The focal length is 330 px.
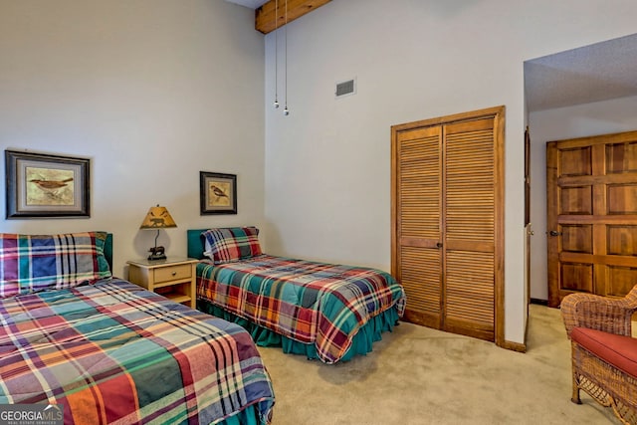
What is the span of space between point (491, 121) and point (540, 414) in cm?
225

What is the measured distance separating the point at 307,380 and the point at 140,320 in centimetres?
120

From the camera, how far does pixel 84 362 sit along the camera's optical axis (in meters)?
1.25

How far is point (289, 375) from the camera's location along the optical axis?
2.37m

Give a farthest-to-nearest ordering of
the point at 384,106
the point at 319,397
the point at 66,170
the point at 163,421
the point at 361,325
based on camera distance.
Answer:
1. the point at 384,106
2. the point at 66,170
3. the point at 361,325
4. the point at 319,397
5. the point at 163,421

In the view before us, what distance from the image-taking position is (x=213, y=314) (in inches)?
136

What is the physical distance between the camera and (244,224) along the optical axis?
4.54 m

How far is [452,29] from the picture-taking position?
313 centimetres

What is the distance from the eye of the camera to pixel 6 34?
2.67 metres

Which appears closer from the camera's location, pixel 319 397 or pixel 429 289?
pixel 319 397

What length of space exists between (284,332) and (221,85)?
3.22 m

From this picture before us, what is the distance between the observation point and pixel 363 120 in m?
3.74

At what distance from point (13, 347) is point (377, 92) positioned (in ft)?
11.6

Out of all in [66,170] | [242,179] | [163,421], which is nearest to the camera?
[163,421]

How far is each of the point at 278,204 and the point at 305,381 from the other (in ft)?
8.94

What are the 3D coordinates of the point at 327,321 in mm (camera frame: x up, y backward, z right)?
(-811, -2412, 70)

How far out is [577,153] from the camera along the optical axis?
3.87m

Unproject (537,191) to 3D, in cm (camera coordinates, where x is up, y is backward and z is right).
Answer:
(27, -414, 279)

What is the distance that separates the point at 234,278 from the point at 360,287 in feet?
4.10

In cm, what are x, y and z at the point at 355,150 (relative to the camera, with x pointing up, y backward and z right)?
(72, -381, 44)

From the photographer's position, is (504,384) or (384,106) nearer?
(504,384)

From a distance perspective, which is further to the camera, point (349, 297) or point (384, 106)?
point (384, 106)

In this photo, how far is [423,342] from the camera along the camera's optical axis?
2.93 m
